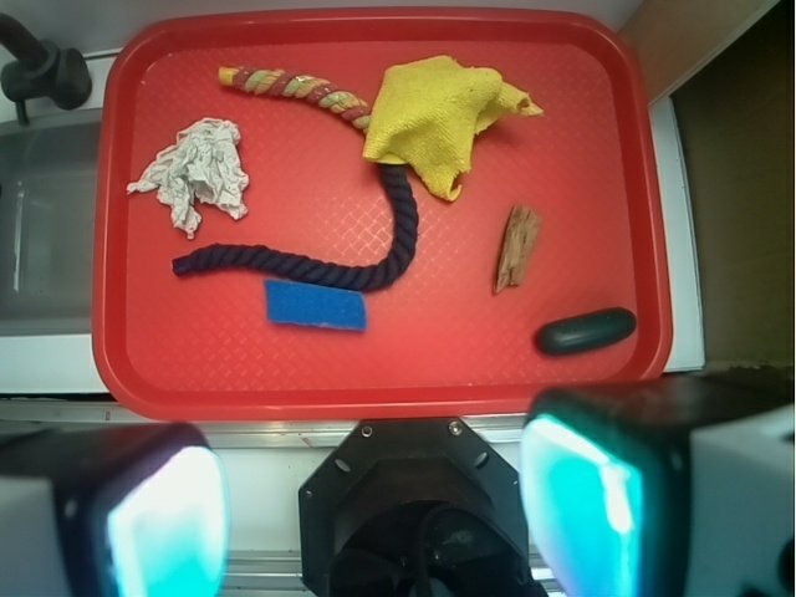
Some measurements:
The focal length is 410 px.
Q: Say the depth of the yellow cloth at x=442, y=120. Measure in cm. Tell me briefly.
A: The yellow cloth at x=442, y=120 appears at a camera distance of 26.4 centimeters.
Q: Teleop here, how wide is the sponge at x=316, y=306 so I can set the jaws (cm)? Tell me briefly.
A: In reality, the sponge at x=316, y=306 is 2.9 centimeters wide.
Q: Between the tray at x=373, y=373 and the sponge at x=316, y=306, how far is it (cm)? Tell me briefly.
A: The sponge at x=316, y=306 and the tray at x=373, y=373 are 6.4 centimeters apart.
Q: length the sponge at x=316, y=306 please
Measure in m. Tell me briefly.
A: The longest side of the sponge at x=316, y=306 is approximately 0.069 meters.
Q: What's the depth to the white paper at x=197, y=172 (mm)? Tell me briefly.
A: The distance from the camera to the white paper at x=197, y=172 is 281 millimeters.
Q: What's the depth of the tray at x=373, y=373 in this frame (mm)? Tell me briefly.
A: In this image, the depth of the tray at x=373, y=373 is roughly 297 millimeters.
